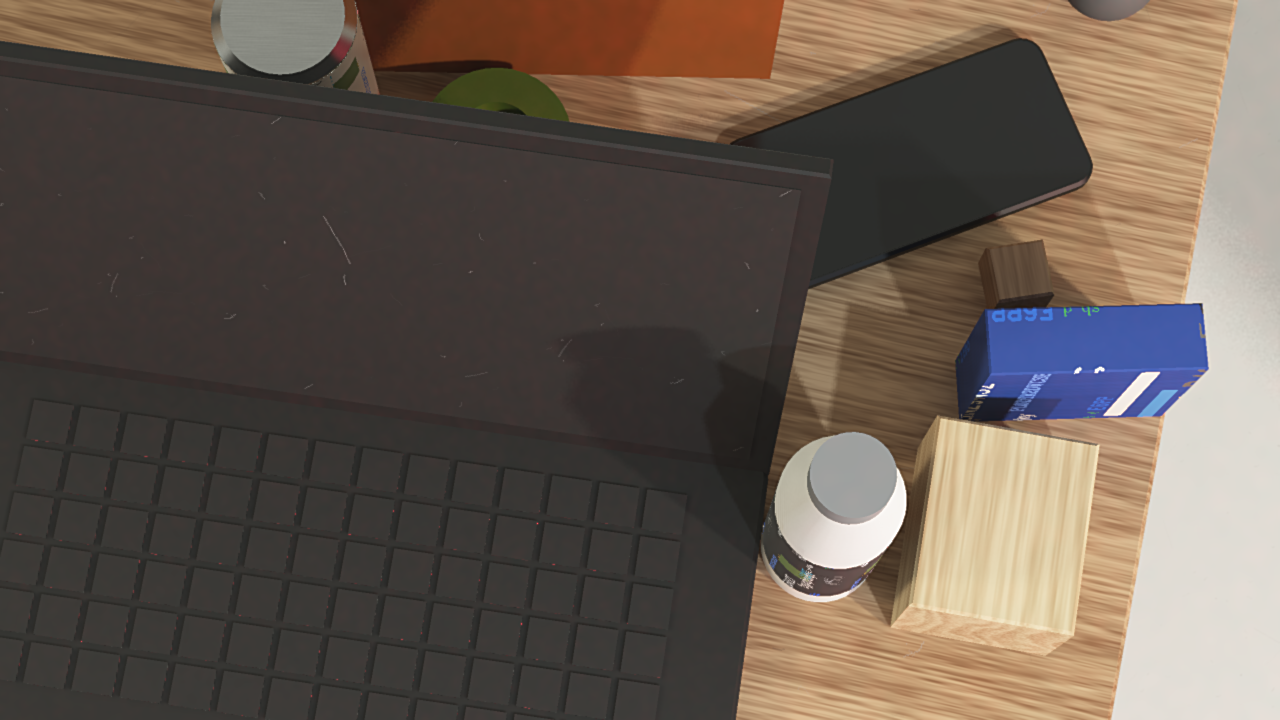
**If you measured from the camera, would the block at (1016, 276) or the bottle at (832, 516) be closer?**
bottle

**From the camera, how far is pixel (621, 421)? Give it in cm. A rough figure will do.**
92

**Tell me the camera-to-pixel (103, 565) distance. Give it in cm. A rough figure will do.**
92

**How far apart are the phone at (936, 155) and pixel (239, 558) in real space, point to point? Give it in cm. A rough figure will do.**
33

